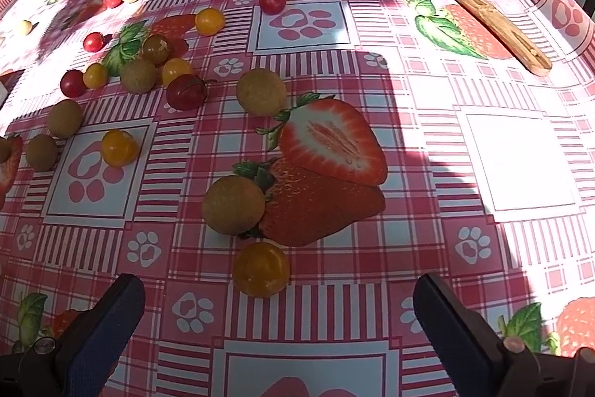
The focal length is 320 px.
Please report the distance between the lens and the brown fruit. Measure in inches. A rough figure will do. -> 5 inches
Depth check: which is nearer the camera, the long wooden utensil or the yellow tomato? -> the yellow tomato
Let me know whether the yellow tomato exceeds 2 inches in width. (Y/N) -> N
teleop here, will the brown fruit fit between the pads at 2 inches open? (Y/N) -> Y
